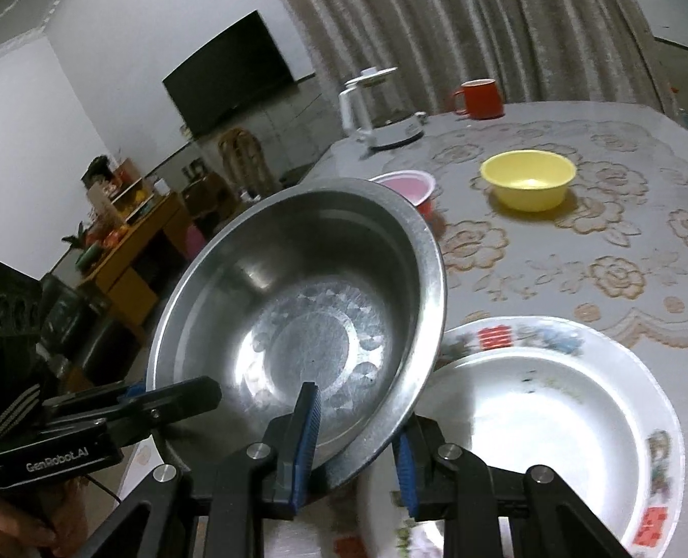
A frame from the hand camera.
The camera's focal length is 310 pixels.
1. Compute the depth of the tilted steel bowl at column 299, row 320 in camera coordinates.
7.6 inches.
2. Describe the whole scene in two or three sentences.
A black gripper holds a large bowl at a tilt over a table with a floral-patterned covering. A white dish with a decorated rim, a yellow bowl, a pink bowl, a red mug and a clear pitcher with a white handle are also on the table. Behind it are a curtain, a dark wall-mounted screen and a cluttered wooden desk.
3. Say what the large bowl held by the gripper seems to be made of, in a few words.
Shiny metal, likely stainless steel.
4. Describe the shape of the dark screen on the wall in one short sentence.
It is a flat, wide rectangle.
